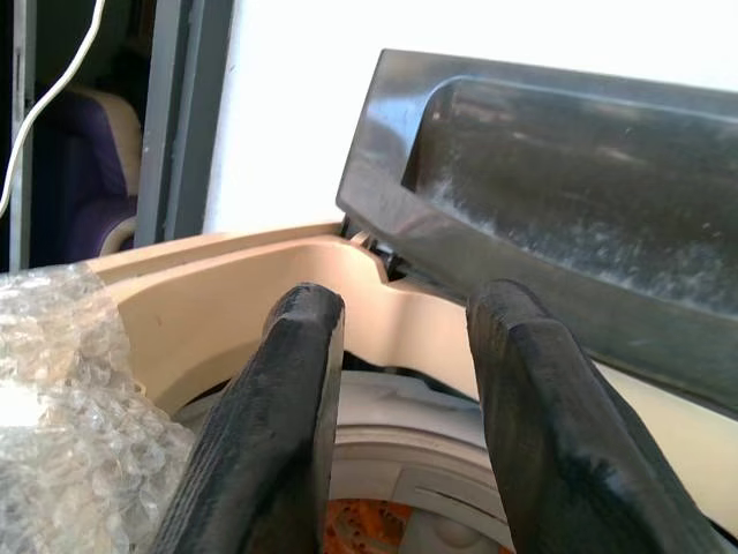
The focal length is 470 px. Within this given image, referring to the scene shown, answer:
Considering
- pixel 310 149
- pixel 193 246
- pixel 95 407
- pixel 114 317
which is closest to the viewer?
pixel 95 407

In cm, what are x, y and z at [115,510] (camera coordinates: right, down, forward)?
(-6.6, 6.3, 12.0)

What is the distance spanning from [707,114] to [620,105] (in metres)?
0.05

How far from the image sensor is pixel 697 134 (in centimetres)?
27.9

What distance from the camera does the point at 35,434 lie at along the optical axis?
4.89 inches

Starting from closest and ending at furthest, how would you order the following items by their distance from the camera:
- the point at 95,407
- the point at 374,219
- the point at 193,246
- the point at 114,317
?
the point at 95,407
the point at 114,317
the point at 193,246
the point at 374,219

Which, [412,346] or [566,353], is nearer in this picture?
[566,353]

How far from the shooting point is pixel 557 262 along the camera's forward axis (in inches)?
12.58

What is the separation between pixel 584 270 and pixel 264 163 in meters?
0.46

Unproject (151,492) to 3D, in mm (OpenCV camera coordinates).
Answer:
(-60, 61, 127)

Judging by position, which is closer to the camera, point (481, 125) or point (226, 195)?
point (481, 125)

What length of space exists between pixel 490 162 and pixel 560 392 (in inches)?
11.63

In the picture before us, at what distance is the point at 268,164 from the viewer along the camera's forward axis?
25.16 inches

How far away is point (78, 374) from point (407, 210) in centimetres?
25.5

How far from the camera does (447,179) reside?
0.35 m

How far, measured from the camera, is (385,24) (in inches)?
21.43

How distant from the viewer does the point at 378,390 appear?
0.40 meters

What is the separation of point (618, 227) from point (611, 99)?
0.08 meters

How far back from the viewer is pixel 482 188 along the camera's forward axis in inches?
13.36

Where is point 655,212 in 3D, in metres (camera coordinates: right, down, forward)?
(0.178, -0.035, 0.290)

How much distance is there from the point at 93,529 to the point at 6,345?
2.69 inches

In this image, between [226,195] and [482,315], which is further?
[226,195]

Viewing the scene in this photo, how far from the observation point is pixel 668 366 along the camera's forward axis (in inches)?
11.12
